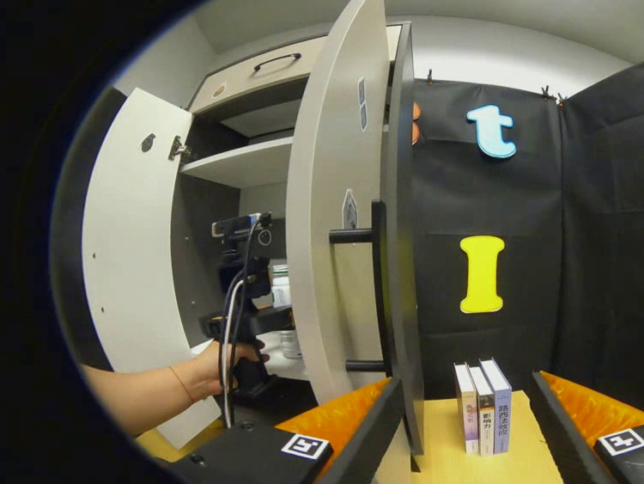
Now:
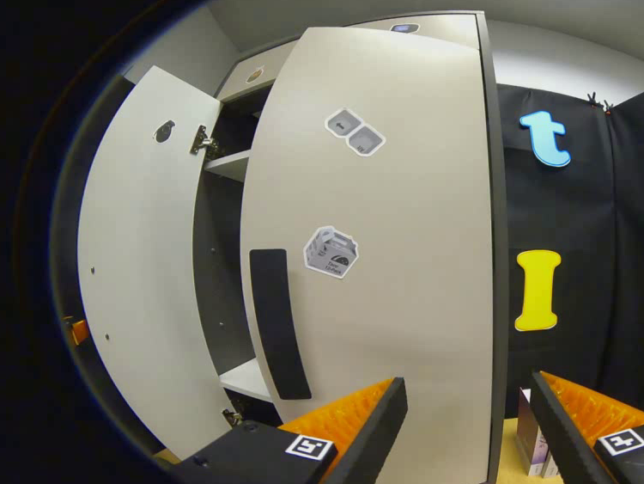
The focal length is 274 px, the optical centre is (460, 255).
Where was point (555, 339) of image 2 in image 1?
[500, 321]
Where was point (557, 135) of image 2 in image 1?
[504, 127]
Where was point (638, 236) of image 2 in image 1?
[583, 223]
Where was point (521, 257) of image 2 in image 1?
[464, 243]
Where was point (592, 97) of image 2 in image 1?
[545, 90]
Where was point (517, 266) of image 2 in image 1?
[460, 251]
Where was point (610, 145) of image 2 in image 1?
[559, 136]
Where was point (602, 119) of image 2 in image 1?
[553, 111]
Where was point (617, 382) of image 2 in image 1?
[569, 366]
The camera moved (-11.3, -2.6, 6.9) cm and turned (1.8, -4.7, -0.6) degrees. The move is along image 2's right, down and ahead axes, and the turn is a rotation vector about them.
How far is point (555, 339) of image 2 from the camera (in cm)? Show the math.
Match in image 1: (500, 321)
Lens distortion: too large to triangulate
Depth ~ 96.3 cm
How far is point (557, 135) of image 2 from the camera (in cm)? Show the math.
Match in image 1: (504, 127)
Lens distortion: too large to triangulate
Depth ~ 97.4 cm
